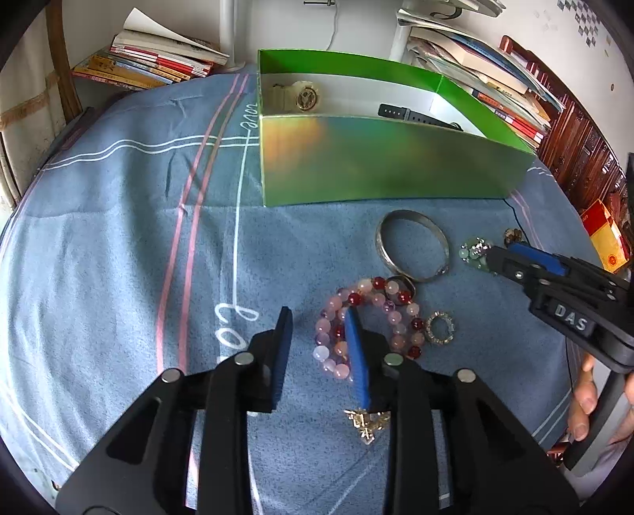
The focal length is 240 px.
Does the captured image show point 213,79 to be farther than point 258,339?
Yes

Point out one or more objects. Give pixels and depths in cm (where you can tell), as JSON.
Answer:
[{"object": "blue cloth", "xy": [118, 246], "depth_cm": 13.9}, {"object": "small gold trinket", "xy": [366, 422], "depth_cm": 9.5}, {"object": "little sparkly ring", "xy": [439, 327]}, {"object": "silver bangle", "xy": [412, 246]}]

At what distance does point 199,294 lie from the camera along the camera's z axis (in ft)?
0.436

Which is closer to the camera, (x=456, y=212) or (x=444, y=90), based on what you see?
(x=456, y=212)

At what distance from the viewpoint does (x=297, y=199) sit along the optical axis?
0.171m

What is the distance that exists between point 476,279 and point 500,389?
0.294 feet

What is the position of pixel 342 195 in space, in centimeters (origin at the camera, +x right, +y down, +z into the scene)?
(1.9, -4.2, 17.7)

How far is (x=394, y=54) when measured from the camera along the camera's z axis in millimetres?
367

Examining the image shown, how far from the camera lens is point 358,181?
6.54 inches

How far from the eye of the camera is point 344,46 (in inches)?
15.97

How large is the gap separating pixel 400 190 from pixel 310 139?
0.091m

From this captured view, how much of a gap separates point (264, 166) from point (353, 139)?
5.6 centimetres

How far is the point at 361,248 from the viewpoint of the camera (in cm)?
16.4

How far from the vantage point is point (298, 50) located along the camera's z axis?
21.9cm

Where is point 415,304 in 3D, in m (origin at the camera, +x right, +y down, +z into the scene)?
(0.061, 0.033, 0.141)

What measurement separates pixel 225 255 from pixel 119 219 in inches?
4.22

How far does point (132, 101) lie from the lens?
0.269 metres

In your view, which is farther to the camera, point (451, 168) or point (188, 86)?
point (188, 86)
